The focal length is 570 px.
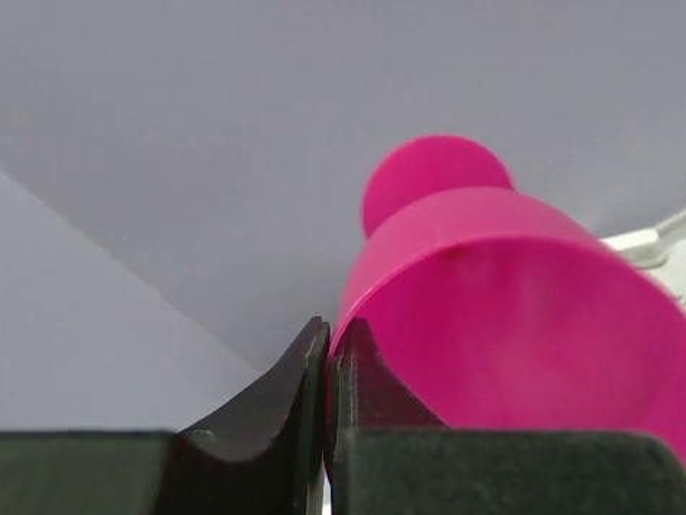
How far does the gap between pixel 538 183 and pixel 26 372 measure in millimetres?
530

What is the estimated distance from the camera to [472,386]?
0.582 feet

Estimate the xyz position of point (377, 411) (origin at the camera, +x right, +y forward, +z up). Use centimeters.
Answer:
(0.5, 8.4, -2.3)

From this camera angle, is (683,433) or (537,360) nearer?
(683,433)

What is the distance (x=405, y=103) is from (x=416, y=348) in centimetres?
42.4

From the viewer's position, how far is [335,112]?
555 mm

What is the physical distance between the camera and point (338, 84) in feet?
1.770

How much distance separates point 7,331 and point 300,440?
1.440ft

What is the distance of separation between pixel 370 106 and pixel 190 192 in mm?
200

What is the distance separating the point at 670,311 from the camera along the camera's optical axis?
0.132 metres

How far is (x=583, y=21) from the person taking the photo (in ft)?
1.748

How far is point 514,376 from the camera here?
0.174m

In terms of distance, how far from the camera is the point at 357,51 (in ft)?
1.717

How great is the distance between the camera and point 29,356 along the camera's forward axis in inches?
17.23

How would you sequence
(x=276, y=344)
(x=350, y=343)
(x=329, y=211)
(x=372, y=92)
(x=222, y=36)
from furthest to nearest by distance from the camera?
(x=276, y=344)
(x=329, y=211)
(x=372, y=92)
(x=222, y=36)
(x=350, y=343)

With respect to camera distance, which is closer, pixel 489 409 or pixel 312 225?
pixel 489 409

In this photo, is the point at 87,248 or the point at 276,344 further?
the point at 276,344

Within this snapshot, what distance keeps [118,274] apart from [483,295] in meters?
0.495

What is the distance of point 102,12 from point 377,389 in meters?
0.487

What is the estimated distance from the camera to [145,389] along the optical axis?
0.527 meters

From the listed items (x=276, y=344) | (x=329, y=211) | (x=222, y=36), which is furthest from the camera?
(x=276, y=344)

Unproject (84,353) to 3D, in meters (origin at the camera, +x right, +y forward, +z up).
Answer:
(-0.219, 0.488, -0.081)

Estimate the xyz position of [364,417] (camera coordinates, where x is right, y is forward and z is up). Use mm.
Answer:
(3, 82, -23)
